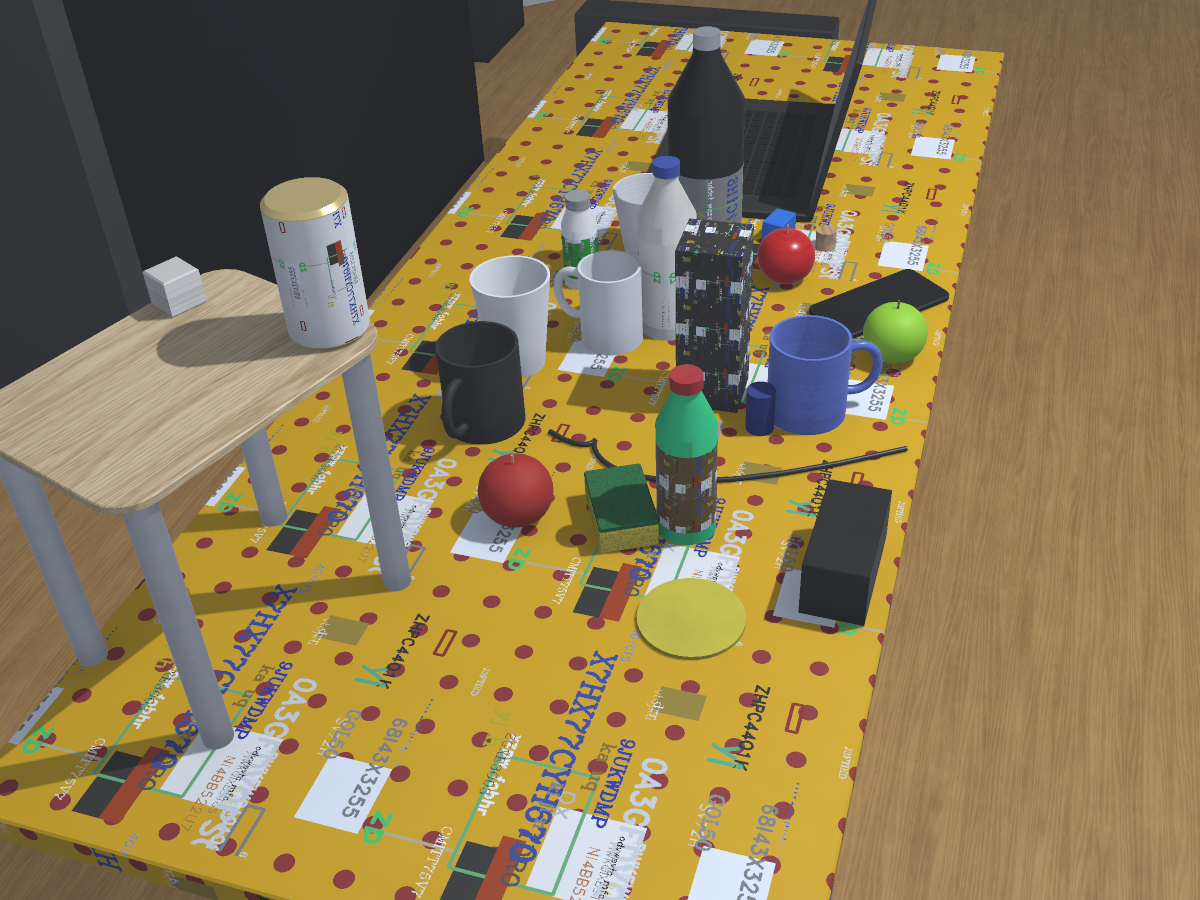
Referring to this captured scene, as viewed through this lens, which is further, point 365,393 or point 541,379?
point 541,379

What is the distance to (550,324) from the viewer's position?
1.566 meters

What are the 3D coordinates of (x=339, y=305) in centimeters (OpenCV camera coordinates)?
(-20.3, -11.3, 102.7)

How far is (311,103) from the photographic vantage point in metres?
2.627

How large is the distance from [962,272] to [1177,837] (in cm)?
150.6

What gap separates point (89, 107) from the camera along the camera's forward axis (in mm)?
2107

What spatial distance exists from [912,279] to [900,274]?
1.8cm

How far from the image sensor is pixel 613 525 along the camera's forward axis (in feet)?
4.045

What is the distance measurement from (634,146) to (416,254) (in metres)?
0.411

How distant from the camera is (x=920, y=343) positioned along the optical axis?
1442 mm

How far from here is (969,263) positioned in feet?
9.925

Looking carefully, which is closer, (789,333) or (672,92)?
(789,333)

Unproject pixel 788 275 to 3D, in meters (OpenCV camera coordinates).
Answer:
(0.226, -0.210, 1.583)

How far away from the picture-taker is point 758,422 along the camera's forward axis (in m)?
1.371

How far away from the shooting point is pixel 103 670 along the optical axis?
3.805ft

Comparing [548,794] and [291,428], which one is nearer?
[548,794]

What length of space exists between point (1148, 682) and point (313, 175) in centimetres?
181.8
